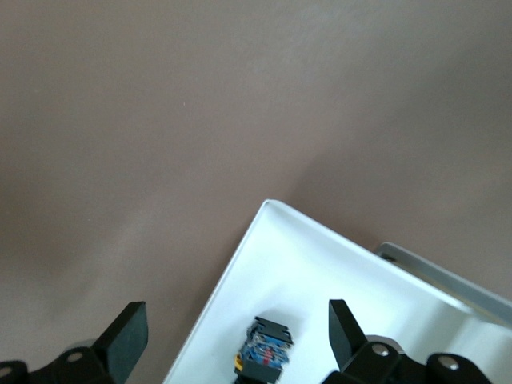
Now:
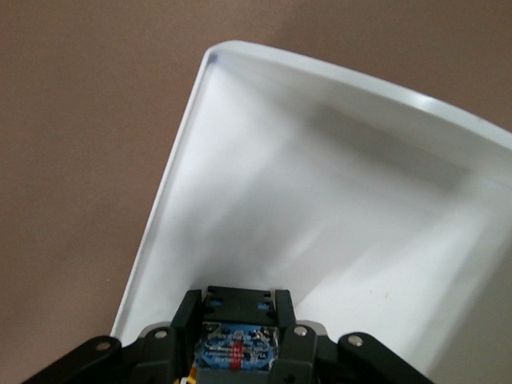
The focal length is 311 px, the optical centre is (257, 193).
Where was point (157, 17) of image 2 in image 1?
[235, 156]
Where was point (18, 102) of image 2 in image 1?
[149, 193]
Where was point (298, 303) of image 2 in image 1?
[295, 339]
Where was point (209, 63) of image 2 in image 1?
[265, 206]
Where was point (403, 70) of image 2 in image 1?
[381, 199]
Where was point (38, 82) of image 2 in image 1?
[162, 184]
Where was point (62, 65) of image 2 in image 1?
[177, 176]
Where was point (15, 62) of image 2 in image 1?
[153, 173]
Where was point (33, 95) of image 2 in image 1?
[158, 191]
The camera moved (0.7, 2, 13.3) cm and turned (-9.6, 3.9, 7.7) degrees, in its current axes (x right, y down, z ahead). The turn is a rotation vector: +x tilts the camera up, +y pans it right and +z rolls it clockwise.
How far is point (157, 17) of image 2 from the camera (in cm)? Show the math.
Same point in image 1: (235, 156)
Lens distortion: small
Without the rotation = (235, 156) rotated by (9.6, -3.9, -7.7) degrees = (204, 106)
Shift in y = 106 − 17 = 89 px
Pixels from centre = 106 − 193 = -87 px
Depth = (focal length × move down − pixels from centre × move ahead) ÷ shift = (311 × 2 − (-87) × 13.3) ÷ 89 = (622 − (-1157.1)) ÷ 89 = 1779.1 ÷ 89 = 20.0 cm
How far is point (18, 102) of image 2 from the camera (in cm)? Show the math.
Same point in image 1: (149, 193)
Lens distortion: small
Without the rotation = (149, 193) rotated by (9.6, -3.9, -7.7) degrees = (121, 156)
Shift in x = 121 − 18 = 103 px
Pixels from centre = 121 − 257 = -136 px
Depth = (focal length × move right − pixels from centre × move ahead) ÷ shift = (311 × 0.7 − (-136) × 13.3) ÷ 103 = (217.7 − (-1808.8)) ÷ 103 = 2026.5 ÷ 103 = 19.7 cm
